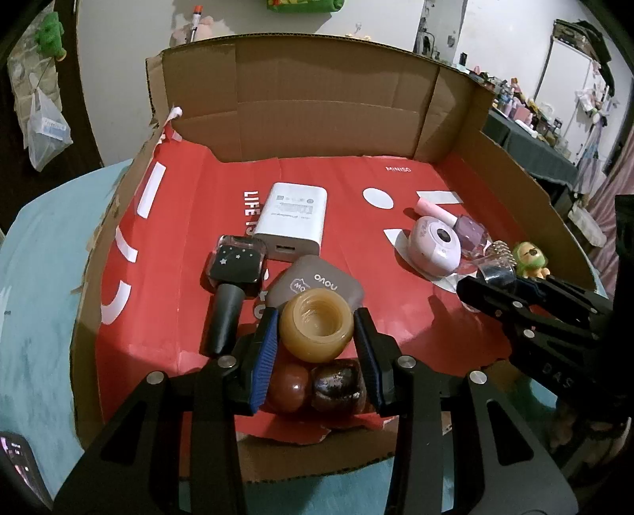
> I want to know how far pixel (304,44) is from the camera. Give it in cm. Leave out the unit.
15.8
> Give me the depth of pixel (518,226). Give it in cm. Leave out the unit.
19.9
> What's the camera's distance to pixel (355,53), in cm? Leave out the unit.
17.2
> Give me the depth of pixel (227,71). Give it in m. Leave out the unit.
0.163
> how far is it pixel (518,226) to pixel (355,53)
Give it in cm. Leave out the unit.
24.6
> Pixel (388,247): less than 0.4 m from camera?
Yes
